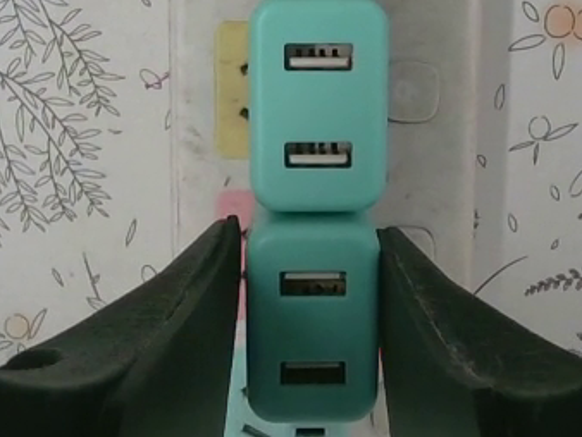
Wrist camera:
Prompt: How far off is the point at (286, 358) from whoever took this picture?
Response: 13.1 cm

Prompt: What's the distance to the point at (427, 43) from the camera position?
Response: 16.3 cm

Prompt: Is the dark teal plug at (310, 336) in front of the white power strip at (448, 0), as seen from the camera? Return a boolean.
Response: true

Prompt: If you measured straight from the point at (507, 164) to the point at (396, 324) with a ruler, what would you get?
Response: 10.9 cm

Prompt: Can you tell if the point at (178, 434) is closer to the camera than the point at (396, 324)? Return a boolean.
Response: true

Prompt: Find the depth of the point at (507, 164).
Response: 20.0 cm

Prompt: Need depth of the point at (284, 202) from the camera.
Response: 12.6 cm

Prompt: need distance the dark teal plug at (310, 336) to the white power strip at (448, 0)
Response: 8.8 cm

